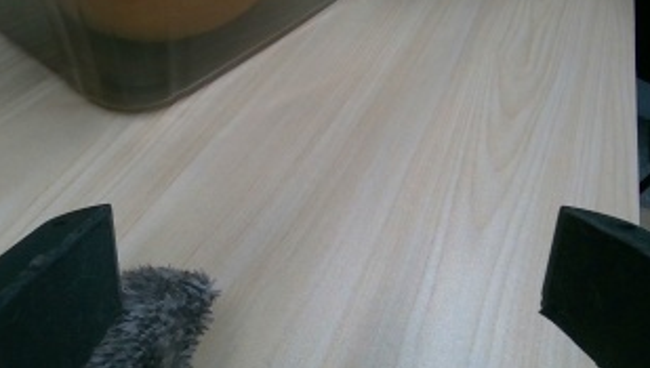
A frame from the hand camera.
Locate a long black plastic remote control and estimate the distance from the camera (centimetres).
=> No long black plastic remote control in view, so I can't say.
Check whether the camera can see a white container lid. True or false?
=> False
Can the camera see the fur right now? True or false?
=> True
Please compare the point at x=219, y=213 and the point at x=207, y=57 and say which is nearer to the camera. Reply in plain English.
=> The point at x=219, y=213 is in front.
